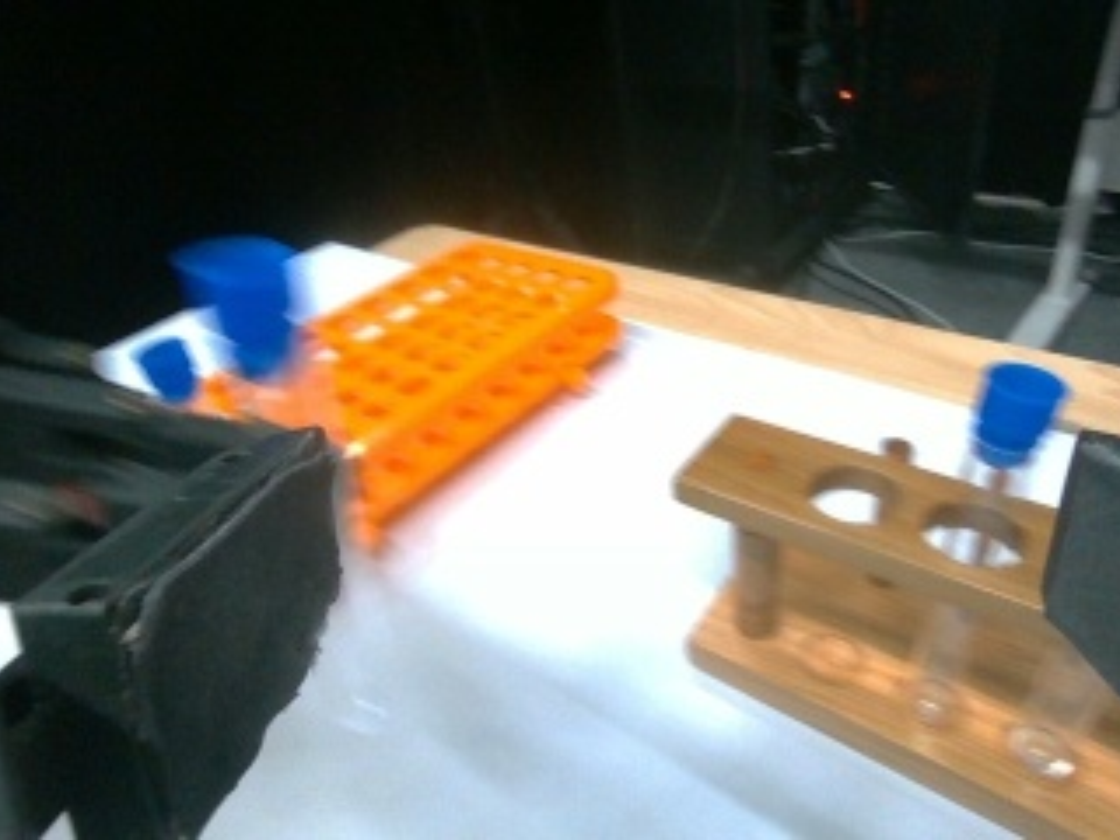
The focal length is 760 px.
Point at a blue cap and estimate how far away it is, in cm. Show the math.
Location: (1023, 393)
Opposite edges: (988, 459), (1033, 368)
Apparent size = sqrt((1033 - 988)^2 + (459 - 368)^2) = 102 px
Real size: about 2.1 cm
Distance from the camera = focal length * real size / apparent size = 760 * 2.1 / 102 = 15.6 cm
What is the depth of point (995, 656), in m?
0.231
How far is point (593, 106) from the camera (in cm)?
150.8
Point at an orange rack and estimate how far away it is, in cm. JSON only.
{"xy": [460, 344], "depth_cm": 36.6}
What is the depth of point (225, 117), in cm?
114.5
